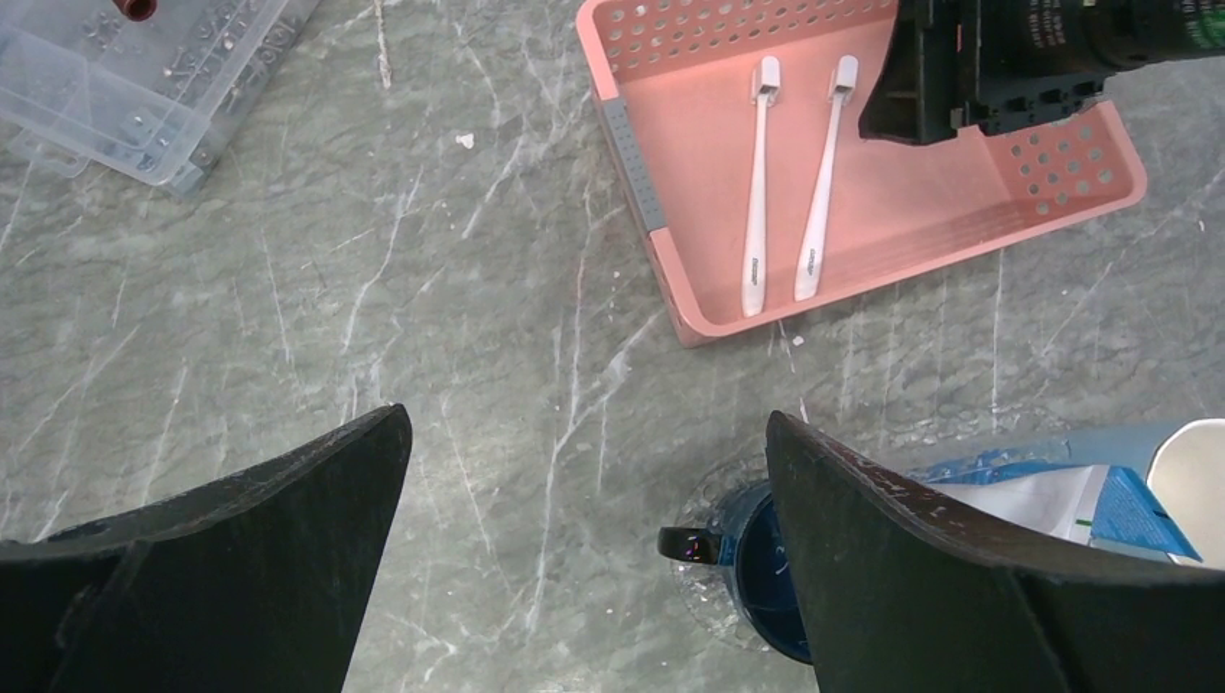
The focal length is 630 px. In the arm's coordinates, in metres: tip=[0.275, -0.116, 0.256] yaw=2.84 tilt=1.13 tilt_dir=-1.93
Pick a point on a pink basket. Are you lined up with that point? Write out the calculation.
Pink basket: at (938, 202)
Where the gripper would land if lowered vertically: (556, 471)
Offset right in the picture: about 0.265 m
Offset up in the picture: about 0.188 m
Picture right, in the arm's axes = (cos(yaw), sin(yaw)) = (cos(2.84), sin(2.84)) = (-0.955, 0.297)
Picture up, in the arm's axes = (-sin(yaw), cos(yaw)) = (-0.297, -0.955)
Move = offset right * picture right + offset up * picture up = 0.265 * (-0.955, 0.297) + 0.188 * (-0.297, -0.955) = (-0.309, -0.101) m
New position = tip + move = (0.275, -0.116) + (-0.309, -0.101) = (-0.034, -0.217) m
Length of the move = sqrt((-0.309)^2 + (-0.101)^2) = 0.325 m
Lined up (within 0.02 m)? 0.325 >= 0.02, so no
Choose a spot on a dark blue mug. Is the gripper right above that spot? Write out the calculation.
Dark blue mug: at (737, 545)
Where the gripper would land if lowered vertically: (556, 471)
Offset right in the picture: about 0.086 m
Offset up in the picture: about -0.038 m
Picture right, in the arm's axes = (cos(yaw), sin(yaw)) = (cos(2.84), sin(2.84)) = (-0.955, 0.297)
Picture up, in the arm's axes = (-sin(yaw), cos(yaw)) = (-0.297, -0.955)
Move = offset right * picture right + offset up * picture up = 0.086 * (-0.955, 0.297) + (-0.038) * (-0.297, -0.955) = (-0.071, 0.062) m
New position = tip + move = (0.275, -0.116) + (-0.071, 0.062) = (0.204, -0.054) m
Length of the move = sqrt((-0.071)^2 + 0.062^2) = 0.094 m
Lined up (within 0.02 m)? 0.094 >= 0.02, so no
